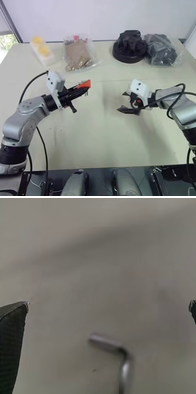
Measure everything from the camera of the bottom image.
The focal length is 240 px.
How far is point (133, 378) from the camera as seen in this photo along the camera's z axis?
0.129 metres

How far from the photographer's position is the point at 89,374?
12.6cm

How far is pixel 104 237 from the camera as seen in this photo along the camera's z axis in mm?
167

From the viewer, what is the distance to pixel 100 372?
5.05 inches

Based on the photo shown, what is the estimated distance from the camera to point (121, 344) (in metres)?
0.136
